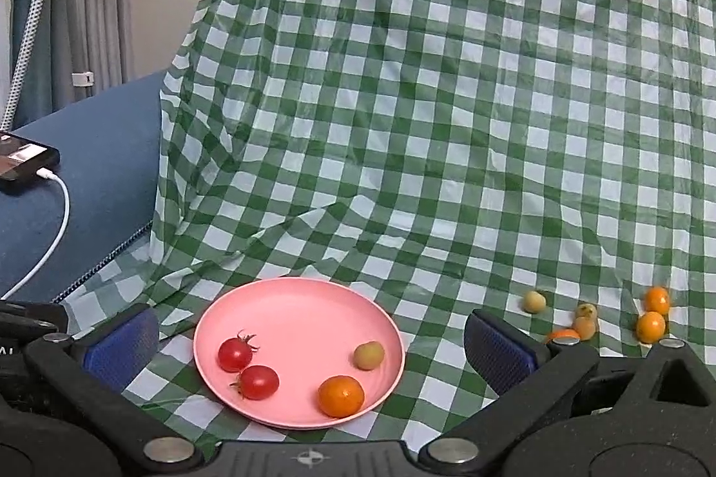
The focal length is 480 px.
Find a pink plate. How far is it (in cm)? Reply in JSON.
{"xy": [308, 325], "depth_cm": 49.4}
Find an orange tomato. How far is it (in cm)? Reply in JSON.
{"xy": [655, 301], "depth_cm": 49.3}
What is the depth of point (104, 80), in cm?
109.1
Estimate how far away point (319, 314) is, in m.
0.510
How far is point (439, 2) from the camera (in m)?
0.729
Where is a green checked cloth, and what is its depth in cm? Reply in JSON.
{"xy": [444, 124], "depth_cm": 70.9}
